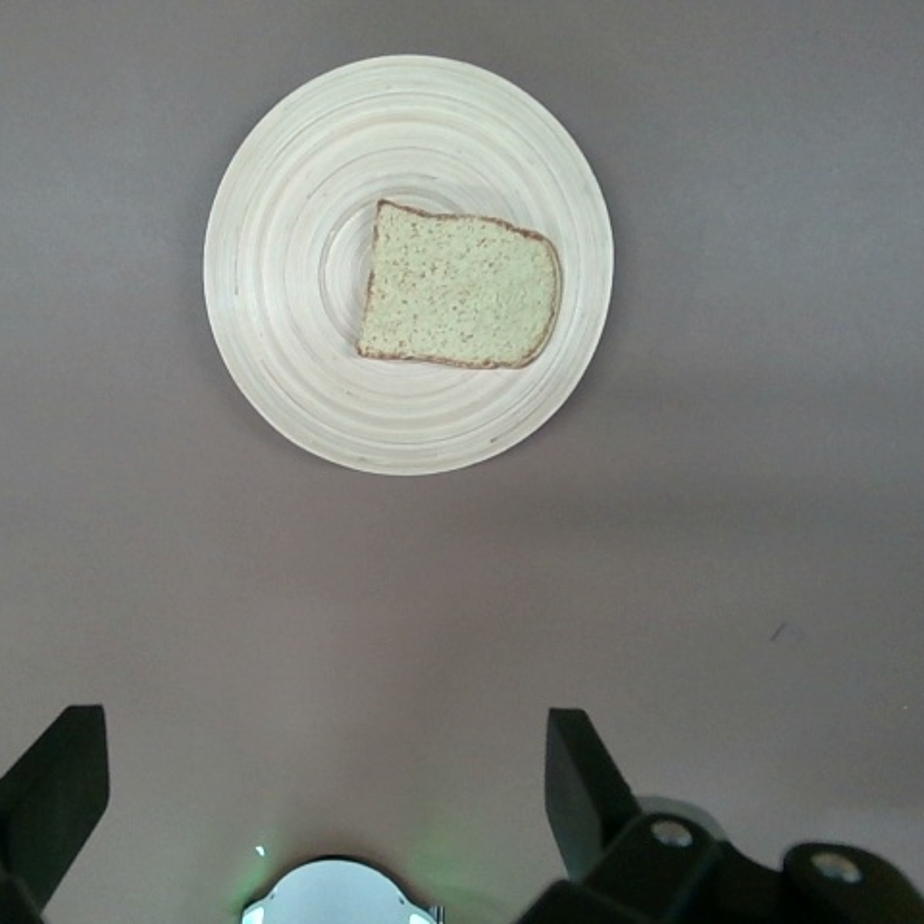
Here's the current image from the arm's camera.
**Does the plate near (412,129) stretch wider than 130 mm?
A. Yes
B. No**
A

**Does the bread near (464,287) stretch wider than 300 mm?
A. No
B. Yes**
A

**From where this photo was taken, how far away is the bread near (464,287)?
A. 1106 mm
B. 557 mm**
B

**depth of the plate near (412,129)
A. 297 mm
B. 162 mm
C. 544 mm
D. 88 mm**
C

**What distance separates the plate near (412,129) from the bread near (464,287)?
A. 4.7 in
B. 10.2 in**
A

